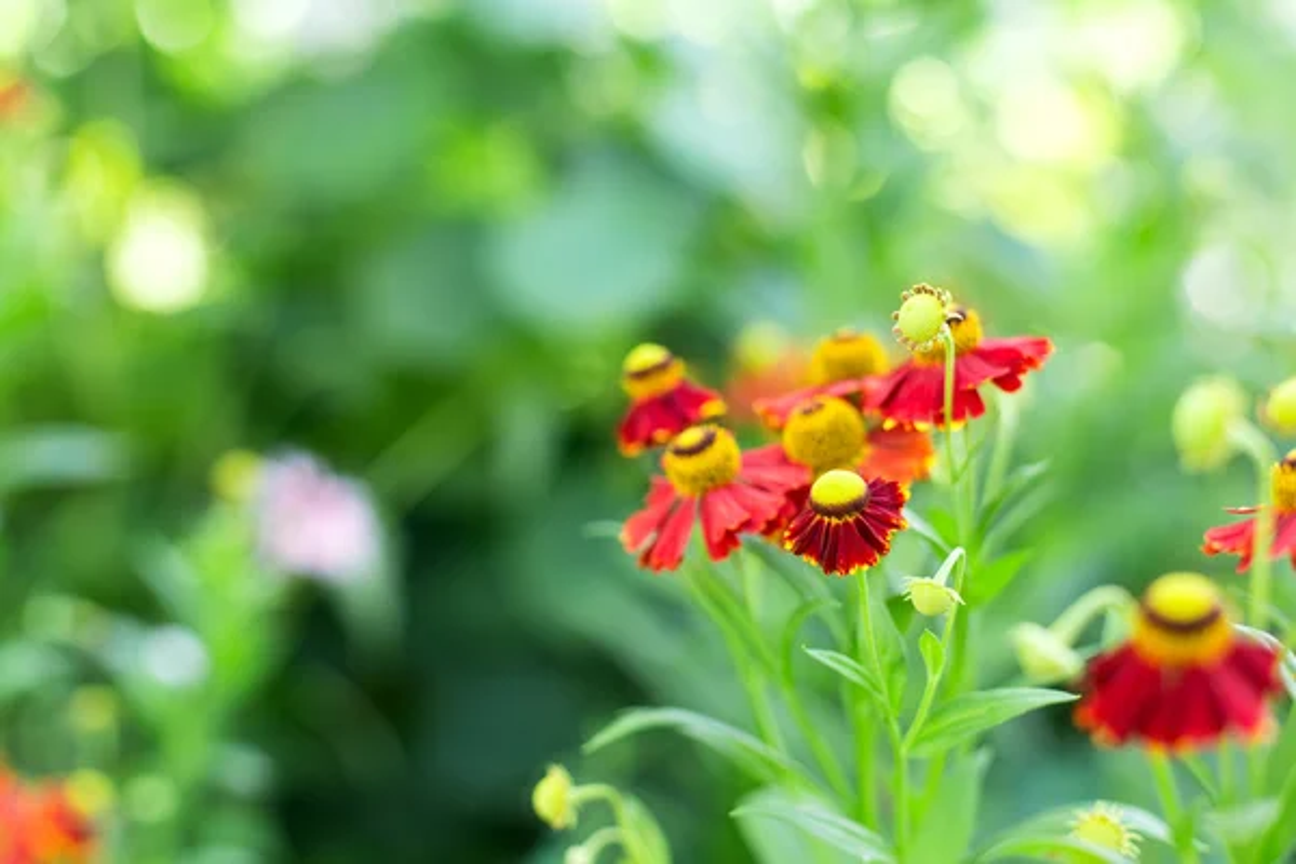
Comparing how far the red flower seen at <1180, 675> and the flower cluster seen at <813, 441> are from the camera, the farther is the flower cluster.
The estimated depth of the green stem seen at <888, 722> from the camera is 51.4 cm.
Seen from the camera, of the yellow disc floret seen at <1182, 623> and the spot at <880, 394> the further one is the spot at <880, 394>.
The camera is separated from the spot at <795, 456> by 54.6 cm.
